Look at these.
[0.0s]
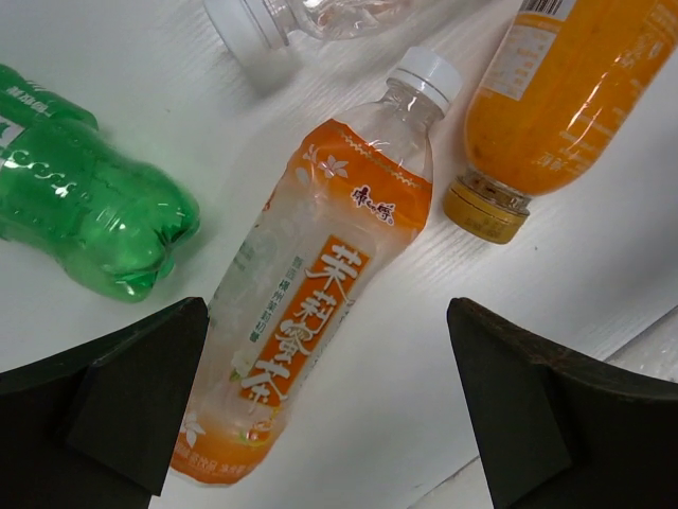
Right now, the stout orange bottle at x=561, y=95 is 122 mm from the gripper tips.
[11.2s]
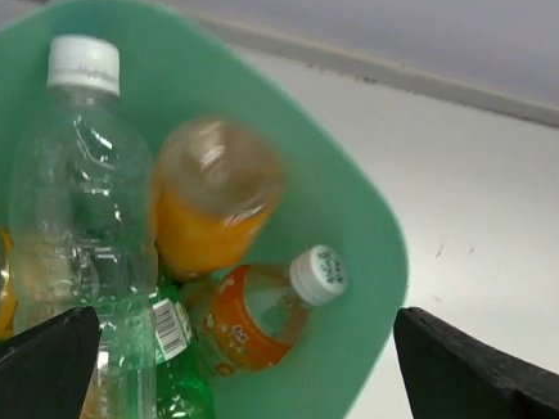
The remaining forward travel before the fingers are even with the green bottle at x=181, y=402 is 33 mm.
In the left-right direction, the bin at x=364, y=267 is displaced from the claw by 56 mm right.
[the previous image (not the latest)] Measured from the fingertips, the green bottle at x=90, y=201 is 104 mm away.
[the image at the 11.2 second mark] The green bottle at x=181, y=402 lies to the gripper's left.
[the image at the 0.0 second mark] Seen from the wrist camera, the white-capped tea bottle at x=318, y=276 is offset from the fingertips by 4 mm left.
